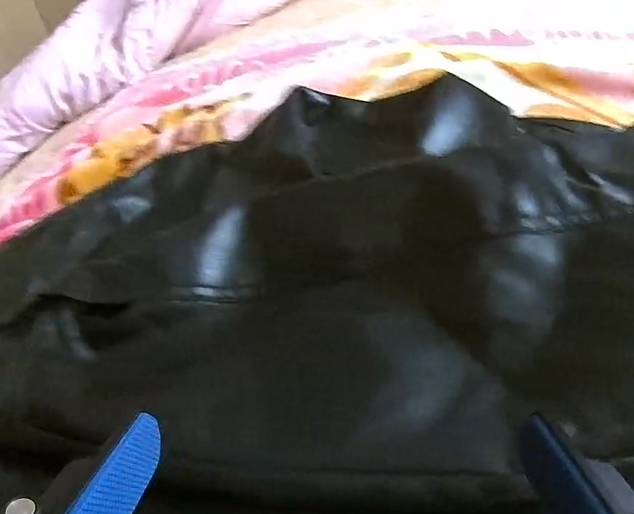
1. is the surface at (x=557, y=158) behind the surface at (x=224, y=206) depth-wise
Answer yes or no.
No.
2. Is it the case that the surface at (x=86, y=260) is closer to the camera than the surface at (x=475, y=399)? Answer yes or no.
No.
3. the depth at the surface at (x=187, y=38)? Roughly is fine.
78 centimetres.
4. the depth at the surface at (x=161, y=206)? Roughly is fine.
30 centimetres.
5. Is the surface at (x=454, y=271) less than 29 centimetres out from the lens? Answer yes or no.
Yes.
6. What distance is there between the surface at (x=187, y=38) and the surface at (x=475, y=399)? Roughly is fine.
86 centimetres.
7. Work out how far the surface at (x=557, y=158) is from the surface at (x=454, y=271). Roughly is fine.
8 centimetres.
